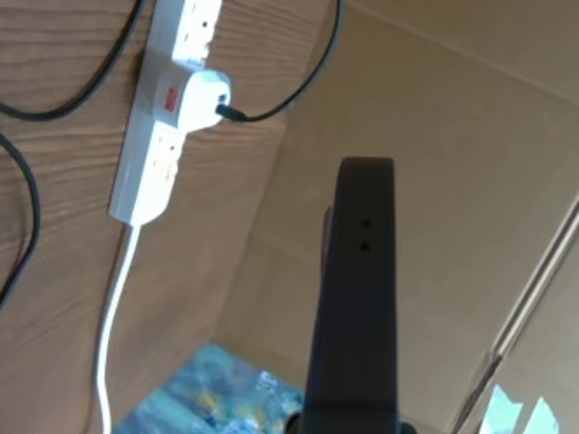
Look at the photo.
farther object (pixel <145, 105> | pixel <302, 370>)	pixel <302, 370>
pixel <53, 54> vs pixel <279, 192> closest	pixel <53, 54>
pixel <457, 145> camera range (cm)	78
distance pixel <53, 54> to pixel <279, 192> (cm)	52
